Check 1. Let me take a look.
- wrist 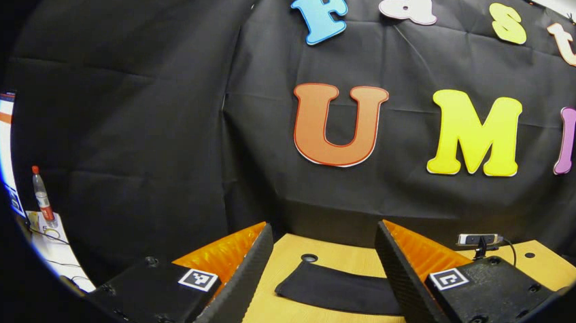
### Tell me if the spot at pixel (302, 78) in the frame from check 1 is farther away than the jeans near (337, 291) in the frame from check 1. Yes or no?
yes

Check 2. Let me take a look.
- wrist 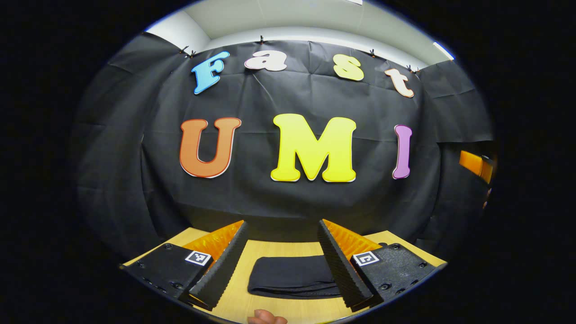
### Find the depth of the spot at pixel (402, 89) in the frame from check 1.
56.3 cm

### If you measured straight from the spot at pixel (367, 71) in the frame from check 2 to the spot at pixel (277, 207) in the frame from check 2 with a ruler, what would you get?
96.1 cm

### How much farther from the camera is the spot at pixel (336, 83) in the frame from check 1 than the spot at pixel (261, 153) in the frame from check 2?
8.5 cm

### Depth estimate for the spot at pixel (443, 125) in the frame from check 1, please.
52.2 cm

